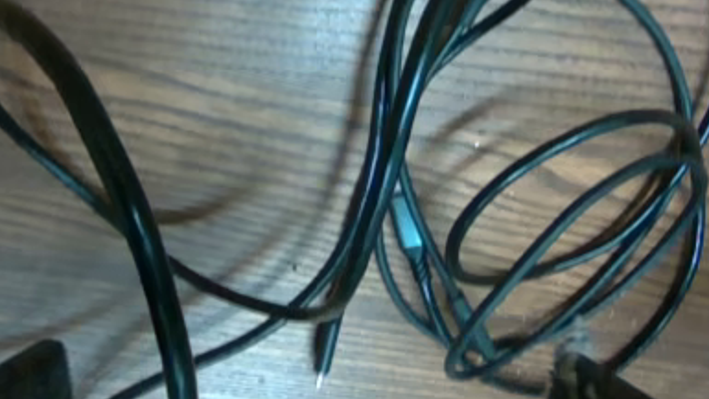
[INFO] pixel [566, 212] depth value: 0.247 meters.
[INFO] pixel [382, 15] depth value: 0.207 meters.
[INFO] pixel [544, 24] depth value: 0.222 meters.
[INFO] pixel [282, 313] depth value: 0.233 meters.
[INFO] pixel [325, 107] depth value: 0.213 meters.
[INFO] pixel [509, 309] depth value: 0.258 meters.
